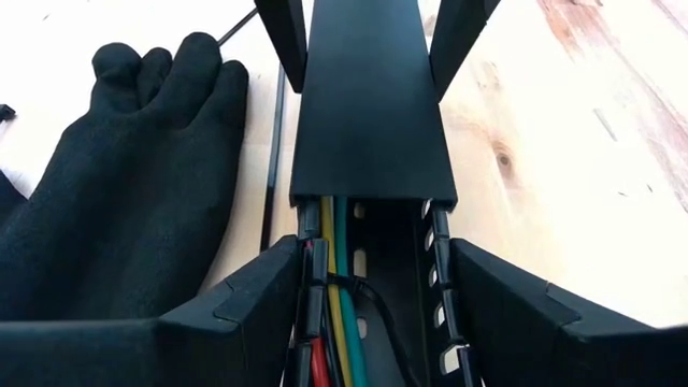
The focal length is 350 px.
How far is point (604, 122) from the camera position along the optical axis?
196mm

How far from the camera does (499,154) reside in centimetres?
17.9

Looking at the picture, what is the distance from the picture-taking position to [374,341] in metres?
0.117

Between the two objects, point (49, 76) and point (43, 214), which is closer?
point (43, 214)

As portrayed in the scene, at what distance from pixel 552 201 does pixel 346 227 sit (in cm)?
11.0

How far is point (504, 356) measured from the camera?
0.245 ft

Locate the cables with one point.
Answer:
(343, 281)

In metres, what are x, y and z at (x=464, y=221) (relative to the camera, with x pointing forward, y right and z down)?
(0.156, 0.053, 0.011)

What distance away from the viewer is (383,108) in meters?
0.120

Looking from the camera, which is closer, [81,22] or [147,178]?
[147,178]

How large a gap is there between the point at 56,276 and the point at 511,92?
0.757 feet

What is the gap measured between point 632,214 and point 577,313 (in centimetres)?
14.0

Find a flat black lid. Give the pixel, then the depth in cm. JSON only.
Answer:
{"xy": [370, 102], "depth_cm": 12.1}

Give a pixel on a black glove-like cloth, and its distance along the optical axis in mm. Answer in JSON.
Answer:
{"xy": [118, 184], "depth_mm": 135}

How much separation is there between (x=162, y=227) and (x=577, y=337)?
0.428ft

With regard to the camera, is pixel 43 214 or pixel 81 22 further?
pixel 81 22

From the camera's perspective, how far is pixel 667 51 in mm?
238

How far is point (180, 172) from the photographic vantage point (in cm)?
14.6

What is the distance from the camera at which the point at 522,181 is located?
17.1 centimetres

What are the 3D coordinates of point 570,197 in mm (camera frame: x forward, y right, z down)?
(167, 108, 0)
